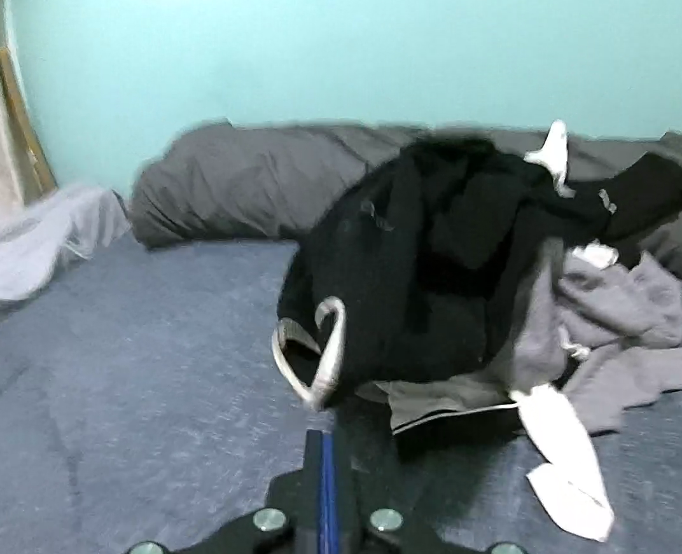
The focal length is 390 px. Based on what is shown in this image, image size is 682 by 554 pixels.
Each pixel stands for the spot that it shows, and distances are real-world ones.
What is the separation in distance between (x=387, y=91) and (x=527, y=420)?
77.0cm

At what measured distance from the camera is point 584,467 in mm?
257

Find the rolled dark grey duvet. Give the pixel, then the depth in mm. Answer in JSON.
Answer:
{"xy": [247, 186], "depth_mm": 734}

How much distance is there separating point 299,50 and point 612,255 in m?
0.811

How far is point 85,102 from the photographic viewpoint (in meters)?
1.140

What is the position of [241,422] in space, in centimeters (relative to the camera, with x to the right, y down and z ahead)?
(-10.3, 14.9, 37.4)

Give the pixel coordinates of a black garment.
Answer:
[413,263]

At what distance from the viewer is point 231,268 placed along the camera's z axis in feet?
2.263

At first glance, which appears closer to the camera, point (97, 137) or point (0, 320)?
point (0, 320)

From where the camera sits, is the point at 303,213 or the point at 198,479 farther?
the point at 303,213

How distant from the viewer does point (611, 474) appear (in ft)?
0.833

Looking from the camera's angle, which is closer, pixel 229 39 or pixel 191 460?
pixel 191 460

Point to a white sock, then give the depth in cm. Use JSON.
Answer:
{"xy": [572, 472], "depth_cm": 25.8}

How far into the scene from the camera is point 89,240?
0.993m

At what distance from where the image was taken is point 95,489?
30.2cm

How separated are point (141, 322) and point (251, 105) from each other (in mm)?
664

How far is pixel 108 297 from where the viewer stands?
688mm

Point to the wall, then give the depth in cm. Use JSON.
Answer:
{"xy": [388, 14], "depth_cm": 74.0}

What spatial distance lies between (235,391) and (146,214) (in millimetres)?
571

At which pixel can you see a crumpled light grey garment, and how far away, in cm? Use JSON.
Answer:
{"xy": [637, 300], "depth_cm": 37.6}

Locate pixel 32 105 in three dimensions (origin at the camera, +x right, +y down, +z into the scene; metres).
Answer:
(-1.359, -0.866, 1.236)

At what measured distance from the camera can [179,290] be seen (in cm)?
65.6
